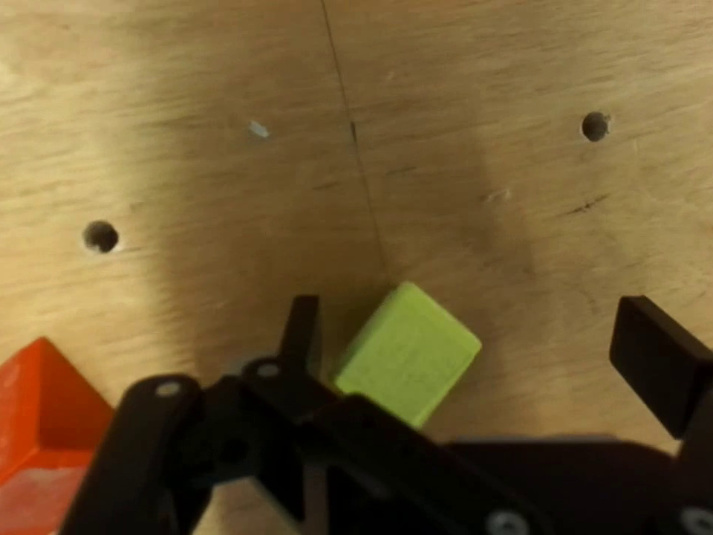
Prompt: The spot at pixel (142, 423) and the spot at pixel (466, 224): how much farther off is the second one (cm)?
Response: 7.8

Prompt: What distance separates the lime block at (411, 354) from the camera (cm)?
Response: 14.4

Prompt: Estimate how far from the lens the spot at pixel (281, 306) is. [cm]
Response: 16.9

Prompt: Need depth of the spot at pixel (637, 423) from the camera. [cm]
Response: 18.5

Prompt: Need the farther of the spot at pixel (157, 397) and the spot at pixel (7, 229) from the camera.
Response: spot at pixel (7, 229)

